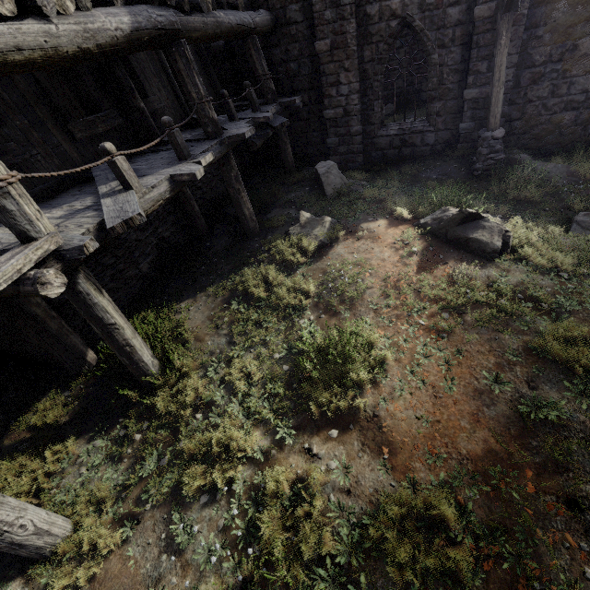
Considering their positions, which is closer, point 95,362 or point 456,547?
point 456,547

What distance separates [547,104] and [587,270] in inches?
325

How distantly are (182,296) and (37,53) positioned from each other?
471cm

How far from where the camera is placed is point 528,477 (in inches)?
122

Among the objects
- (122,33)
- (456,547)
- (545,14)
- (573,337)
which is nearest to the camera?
(456,547)

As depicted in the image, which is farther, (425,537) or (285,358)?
(285,358)

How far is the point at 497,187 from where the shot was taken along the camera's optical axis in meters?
8.98

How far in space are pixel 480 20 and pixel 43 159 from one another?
11850mm

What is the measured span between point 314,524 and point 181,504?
179 cm

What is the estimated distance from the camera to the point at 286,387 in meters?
4.82

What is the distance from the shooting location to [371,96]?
34.9ft

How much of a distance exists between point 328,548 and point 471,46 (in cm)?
1280

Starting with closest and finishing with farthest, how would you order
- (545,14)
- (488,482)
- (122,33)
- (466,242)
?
(488,482)
(122,33)
(466,242)
(545,14)

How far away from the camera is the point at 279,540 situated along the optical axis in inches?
134

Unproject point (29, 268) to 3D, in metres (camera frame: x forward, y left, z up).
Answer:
(3.33, 3.00, 0.30)

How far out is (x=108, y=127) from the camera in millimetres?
6570

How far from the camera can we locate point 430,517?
320cm

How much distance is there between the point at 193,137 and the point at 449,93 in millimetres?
8789

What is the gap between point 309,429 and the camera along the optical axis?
4.24 meters

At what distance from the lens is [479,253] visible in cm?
566

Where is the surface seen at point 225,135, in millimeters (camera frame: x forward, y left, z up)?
(6730, 1588, 3628)

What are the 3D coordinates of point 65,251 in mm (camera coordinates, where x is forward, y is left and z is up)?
(3668, 2848, 544)

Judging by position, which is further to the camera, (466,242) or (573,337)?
(466,242)
